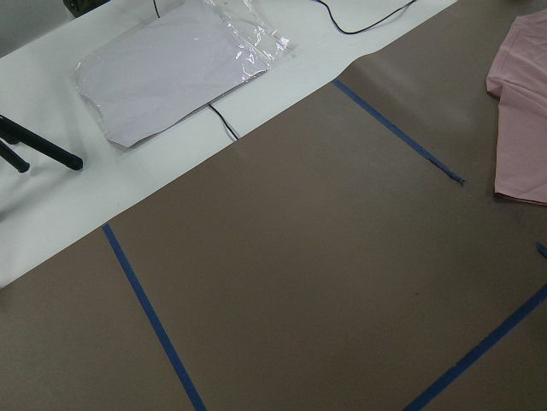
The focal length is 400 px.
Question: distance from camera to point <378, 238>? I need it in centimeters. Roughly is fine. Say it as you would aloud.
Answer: forty-eight centimetres

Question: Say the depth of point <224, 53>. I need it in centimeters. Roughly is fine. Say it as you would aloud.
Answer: eighty-four centimetres

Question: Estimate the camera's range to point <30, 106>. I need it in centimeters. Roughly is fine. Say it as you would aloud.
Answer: eighty-five centimetres

